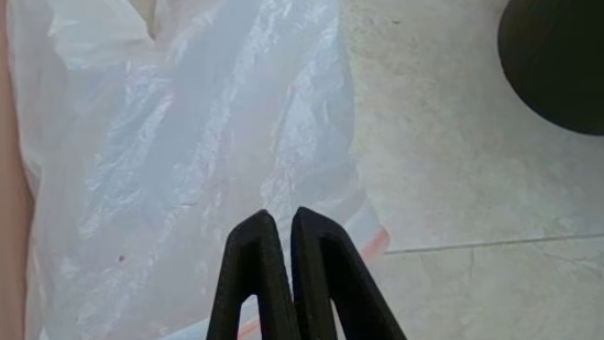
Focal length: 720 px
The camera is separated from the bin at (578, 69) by 719 millimeters.
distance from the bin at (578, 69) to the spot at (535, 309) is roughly 229 millimeters
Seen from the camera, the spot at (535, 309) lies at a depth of 709 millimeters.
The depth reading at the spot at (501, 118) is 783 millimeters.
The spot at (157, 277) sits 563 millimeters from the camera.
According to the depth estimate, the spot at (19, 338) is 530 millimeters from the camera.
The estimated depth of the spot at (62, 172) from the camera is 562 millimeters.
